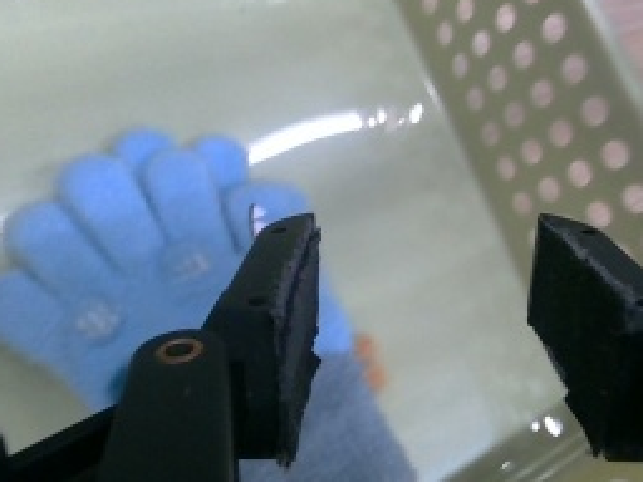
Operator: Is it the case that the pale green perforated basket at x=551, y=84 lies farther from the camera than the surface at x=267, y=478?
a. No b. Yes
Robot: b
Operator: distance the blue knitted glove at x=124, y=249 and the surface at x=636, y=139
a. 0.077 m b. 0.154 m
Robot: b
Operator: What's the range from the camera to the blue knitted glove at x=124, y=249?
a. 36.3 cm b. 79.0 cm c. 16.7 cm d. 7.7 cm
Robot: c
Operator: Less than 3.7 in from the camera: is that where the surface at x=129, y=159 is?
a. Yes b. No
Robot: b
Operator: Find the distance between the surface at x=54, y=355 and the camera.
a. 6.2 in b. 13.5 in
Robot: a
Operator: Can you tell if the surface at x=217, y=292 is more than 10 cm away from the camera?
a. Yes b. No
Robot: a
